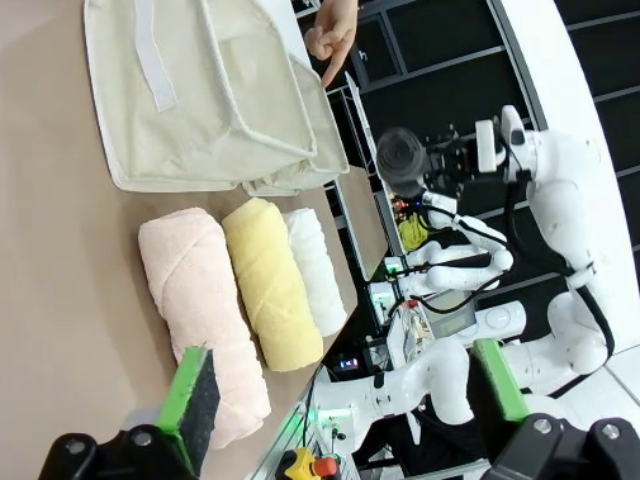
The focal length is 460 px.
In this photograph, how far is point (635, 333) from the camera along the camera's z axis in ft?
11.742

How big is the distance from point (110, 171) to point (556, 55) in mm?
4170

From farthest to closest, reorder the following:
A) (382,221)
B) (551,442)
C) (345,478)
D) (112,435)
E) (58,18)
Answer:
(382,221) > (345,478) > (58,18) > (112,435) > (551,442)

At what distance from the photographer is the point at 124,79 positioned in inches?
15.06

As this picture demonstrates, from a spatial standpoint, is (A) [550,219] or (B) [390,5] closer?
(A) [550,219]

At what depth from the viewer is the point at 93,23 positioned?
38.3 centimetres

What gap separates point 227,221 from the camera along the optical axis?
575 millimetres

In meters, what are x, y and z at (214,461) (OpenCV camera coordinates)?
(-0.104, 0.218, 0.409)

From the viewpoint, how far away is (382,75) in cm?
406.3

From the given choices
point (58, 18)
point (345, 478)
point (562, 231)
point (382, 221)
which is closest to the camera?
point (58, 18)

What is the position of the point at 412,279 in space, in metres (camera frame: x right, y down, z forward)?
(0.443, 0.190, 2.177)

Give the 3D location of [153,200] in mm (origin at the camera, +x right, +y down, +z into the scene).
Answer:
(-171, -40, 452)

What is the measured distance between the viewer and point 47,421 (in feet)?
0.814

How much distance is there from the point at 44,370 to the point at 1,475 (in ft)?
0.269

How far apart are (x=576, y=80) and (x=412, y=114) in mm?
1563

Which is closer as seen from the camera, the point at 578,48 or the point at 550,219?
the point at 550,219

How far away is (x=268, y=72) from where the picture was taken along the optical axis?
63.3 cm

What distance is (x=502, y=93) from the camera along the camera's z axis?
380.4 centimetres

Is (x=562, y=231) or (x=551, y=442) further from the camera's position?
(x=562, y=231)

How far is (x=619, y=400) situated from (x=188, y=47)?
3.748m

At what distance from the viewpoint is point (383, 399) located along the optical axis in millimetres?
1046

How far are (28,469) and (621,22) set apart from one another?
15.563ft

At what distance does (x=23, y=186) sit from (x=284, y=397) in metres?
0.446
